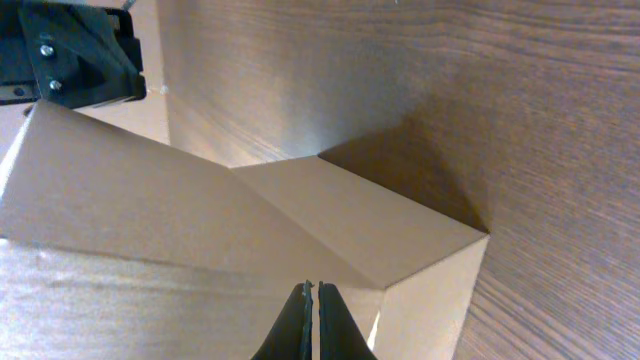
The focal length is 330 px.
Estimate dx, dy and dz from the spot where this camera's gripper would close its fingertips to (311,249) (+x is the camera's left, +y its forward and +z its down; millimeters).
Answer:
(2, 53, -3)

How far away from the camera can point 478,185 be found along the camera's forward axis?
20.7 cm

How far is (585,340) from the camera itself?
0.568 ft

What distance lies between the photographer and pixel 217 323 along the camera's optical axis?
0.115 m

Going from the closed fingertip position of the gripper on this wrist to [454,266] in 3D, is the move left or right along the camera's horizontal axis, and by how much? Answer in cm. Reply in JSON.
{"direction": "right", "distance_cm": 7.8}

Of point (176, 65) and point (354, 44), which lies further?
point (176, 65)

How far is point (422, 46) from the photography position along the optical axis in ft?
0.731

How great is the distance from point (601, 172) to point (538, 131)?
1.35 inches

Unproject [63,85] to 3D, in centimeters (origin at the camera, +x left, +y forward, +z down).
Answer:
(16.2, 20.5, -6.0)

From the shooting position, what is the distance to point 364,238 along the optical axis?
172 millimetres

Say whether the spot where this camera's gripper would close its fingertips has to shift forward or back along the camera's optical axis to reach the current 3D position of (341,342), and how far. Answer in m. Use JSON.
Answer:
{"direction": "back", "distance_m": 0.035}

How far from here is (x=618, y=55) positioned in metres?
0.144

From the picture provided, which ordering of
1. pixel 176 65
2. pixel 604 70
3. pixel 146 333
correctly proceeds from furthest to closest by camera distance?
pixel 176 65
pixel 604 70
pixel 146 333

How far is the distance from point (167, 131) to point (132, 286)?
906 mm

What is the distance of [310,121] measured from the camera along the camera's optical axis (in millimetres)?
345

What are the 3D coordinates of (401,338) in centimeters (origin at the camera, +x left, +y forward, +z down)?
(-4.3, 16.4, 8.1)

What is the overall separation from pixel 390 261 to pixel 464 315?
4.63 inches

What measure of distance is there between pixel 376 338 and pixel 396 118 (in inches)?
6.48

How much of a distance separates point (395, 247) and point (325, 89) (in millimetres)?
194

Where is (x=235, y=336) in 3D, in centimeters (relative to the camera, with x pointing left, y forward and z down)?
(3.0, 12.0, 5.8)

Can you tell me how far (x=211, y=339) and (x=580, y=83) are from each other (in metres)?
0.201

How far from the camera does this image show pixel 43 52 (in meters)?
0.198

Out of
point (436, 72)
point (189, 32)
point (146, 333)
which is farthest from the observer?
point (189, 32)

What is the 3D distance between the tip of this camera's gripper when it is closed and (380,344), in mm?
72

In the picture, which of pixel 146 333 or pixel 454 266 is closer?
pixel 146 333

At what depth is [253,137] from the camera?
0.466 meters

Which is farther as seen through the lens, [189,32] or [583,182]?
[189,32]
